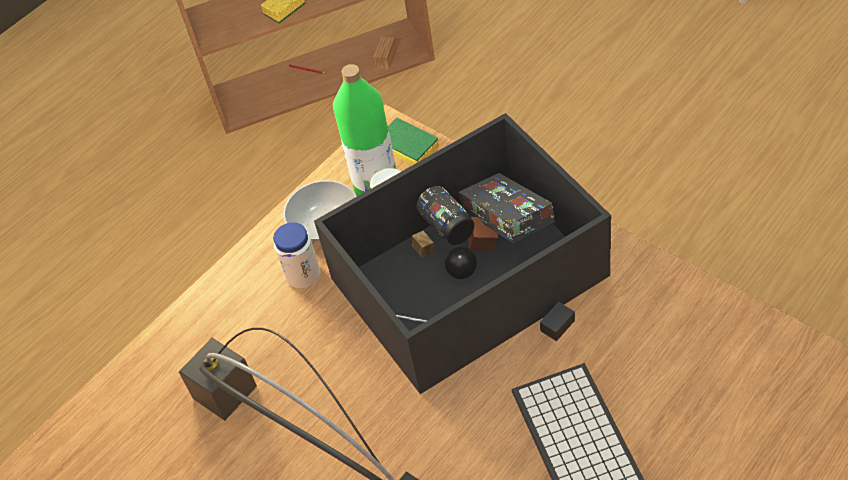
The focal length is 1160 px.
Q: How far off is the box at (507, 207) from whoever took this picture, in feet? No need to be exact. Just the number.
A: 7
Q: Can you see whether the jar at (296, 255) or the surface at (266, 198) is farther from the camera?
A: surface at (266, 198)
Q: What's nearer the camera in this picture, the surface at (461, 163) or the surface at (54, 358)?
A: surface at (461, 163)
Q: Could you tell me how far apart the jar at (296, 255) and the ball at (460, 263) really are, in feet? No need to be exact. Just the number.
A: 1
